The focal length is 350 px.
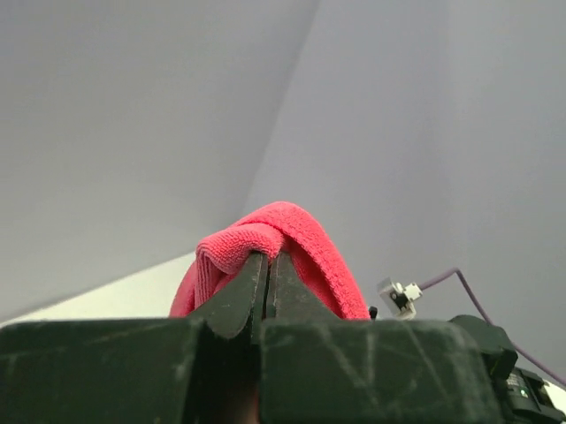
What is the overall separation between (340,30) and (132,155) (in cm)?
53.7

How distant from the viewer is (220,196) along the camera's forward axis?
3.087ft

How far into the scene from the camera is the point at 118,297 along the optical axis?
77.6 cm

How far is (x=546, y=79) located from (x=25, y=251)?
0.960m

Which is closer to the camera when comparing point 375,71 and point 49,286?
point 49,286

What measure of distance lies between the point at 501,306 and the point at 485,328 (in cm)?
39.8

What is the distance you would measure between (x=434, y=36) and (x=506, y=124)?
0.223 metres

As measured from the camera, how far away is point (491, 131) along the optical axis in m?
0.671

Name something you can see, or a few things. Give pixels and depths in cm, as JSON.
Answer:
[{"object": "towel", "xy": [300, 243], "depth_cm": 13.8}]

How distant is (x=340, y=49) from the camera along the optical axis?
79.5 centimetres

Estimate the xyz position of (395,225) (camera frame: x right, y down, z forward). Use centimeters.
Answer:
(26.1, 2.1, 81.9)

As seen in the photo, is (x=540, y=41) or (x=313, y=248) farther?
(x=540, y=41)

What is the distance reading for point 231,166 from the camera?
895 millimetres

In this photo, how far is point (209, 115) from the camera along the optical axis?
28.67 inches

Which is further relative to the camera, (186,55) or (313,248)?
(186,55)

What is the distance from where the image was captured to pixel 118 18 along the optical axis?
0.484m

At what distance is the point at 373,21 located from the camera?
741mm

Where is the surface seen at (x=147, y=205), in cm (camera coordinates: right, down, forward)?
(-29.9, -2.5, 74.7)
